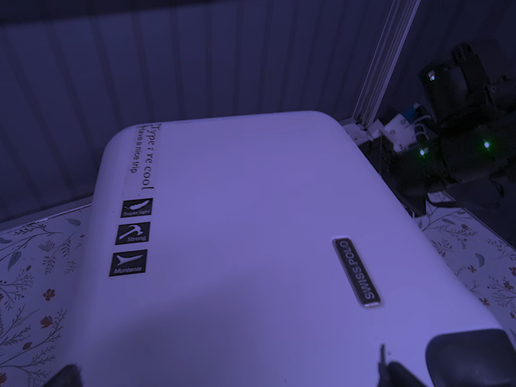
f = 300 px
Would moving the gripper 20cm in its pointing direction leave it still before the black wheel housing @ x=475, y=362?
nope
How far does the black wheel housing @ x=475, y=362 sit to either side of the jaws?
right 15.6cm
